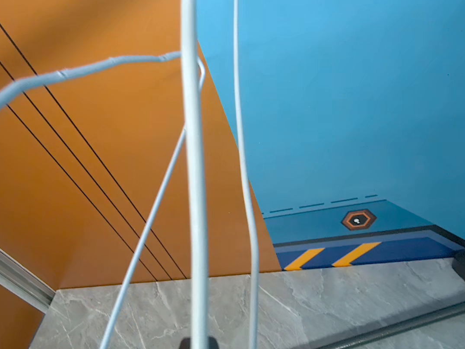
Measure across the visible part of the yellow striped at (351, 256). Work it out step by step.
True size: about 7.1 cm
Edges: (338, 266), (373, 242)
Size in the image = sqrt((373 - 338)^2 + (266 - 242)^2) = 42 px
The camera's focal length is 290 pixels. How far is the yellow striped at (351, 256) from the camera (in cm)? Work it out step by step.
Distance = focal length * true size / size in the image = 290 * 7.1 / 42 = 49.0 cm
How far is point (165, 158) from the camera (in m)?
0.411
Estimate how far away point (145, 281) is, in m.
0.658
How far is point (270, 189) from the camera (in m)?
0.425
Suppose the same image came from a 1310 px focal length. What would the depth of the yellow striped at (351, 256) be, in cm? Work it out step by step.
Distance = focal length * true size / size in the image = 1310 * 7.1 / 42 = 221.5 cm
